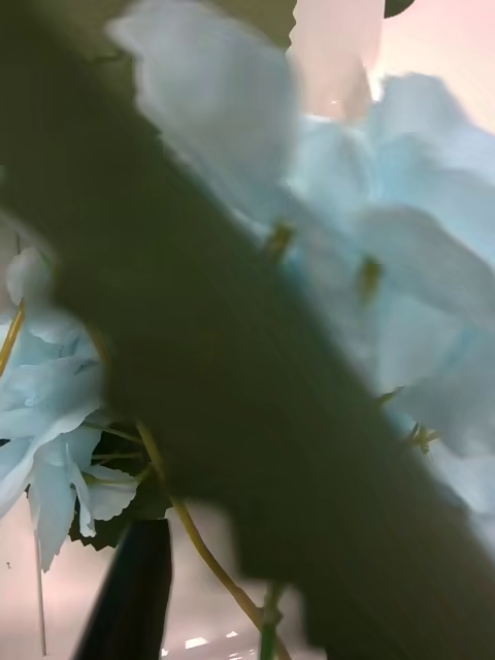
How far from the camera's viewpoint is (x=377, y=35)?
229mm

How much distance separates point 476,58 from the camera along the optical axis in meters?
0.306

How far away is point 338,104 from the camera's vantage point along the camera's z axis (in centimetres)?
25.9

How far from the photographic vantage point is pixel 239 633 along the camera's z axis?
0.638 feet

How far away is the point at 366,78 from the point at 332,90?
0.021 m

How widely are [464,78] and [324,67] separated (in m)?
0.136

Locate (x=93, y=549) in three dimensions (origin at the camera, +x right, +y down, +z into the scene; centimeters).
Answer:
(-7.4, 10.7, 19.6)

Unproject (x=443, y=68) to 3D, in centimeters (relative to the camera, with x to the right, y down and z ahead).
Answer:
(14.9, -19.7, 30.0)

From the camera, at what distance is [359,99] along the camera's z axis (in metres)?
0.241

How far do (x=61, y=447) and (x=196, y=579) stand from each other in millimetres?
105

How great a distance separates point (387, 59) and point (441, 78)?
4.3 cm

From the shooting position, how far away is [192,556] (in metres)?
0.200

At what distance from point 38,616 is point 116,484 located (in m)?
0.093

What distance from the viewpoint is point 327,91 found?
0.252 metres

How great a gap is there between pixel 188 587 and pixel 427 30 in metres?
0.409

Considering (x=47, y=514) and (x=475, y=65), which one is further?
(x=475, y=65)

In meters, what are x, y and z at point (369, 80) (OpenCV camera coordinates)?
(0.074, -0.149, 0.239)

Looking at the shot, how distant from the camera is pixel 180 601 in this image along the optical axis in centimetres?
19.5

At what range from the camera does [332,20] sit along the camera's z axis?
0.214 m
